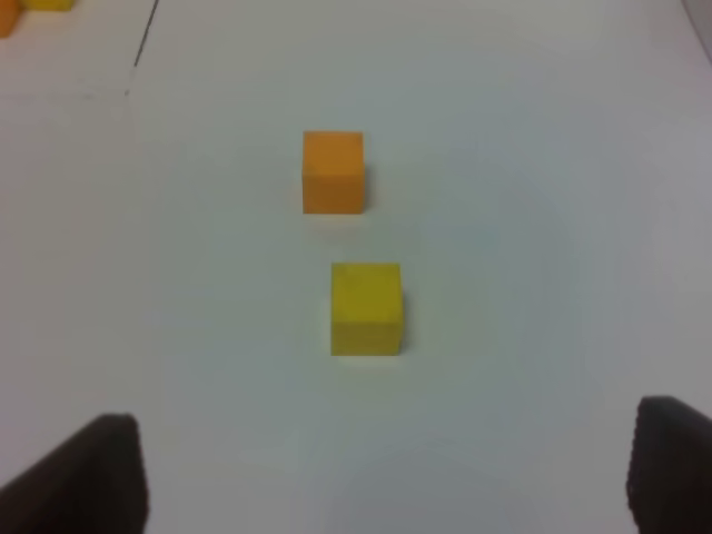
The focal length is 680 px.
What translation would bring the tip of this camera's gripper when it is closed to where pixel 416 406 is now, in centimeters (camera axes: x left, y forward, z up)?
(-3.1, 27.3, -5.1)

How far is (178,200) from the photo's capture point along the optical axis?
1.579 ft

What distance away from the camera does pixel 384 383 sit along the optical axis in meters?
0.402

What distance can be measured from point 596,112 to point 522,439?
0.307 m

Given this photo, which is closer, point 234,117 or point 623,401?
point 623,401

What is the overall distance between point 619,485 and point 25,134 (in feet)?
1.542

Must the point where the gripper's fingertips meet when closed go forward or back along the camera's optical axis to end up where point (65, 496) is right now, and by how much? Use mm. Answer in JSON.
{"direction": "back", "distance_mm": 28}

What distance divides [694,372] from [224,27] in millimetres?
468

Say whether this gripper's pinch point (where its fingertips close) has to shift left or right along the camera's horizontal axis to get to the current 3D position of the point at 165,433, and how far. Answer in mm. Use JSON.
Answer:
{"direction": "left", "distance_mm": 109}

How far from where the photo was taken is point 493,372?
410mm

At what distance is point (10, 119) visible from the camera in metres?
0.523

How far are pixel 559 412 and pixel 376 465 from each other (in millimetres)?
112

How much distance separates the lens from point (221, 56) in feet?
1.916

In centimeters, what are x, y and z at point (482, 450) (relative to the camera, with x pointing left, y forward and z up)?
(-6.9, 38.0, -10.1)

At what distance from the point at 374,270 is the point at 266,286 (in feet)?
0.273

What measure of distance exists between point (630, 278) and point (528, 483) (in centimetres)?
16.9

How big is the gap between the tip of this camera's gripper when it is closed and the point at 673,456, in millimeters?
48

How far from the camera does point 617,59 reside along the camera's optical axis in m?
0.613

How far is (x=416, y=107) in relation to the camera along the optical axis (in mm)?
558

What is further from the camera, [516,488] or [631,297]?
[631,297]

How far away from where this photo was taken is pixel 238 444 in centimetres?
37.5

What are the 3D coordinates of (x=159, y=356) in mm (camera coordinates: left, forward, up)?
(118, 406, -53)

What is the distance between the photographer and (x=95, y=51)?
57.8 centimetres

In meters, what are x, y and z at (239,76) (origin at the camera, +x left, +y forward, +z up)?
(0.099, 0.569, 0.160)
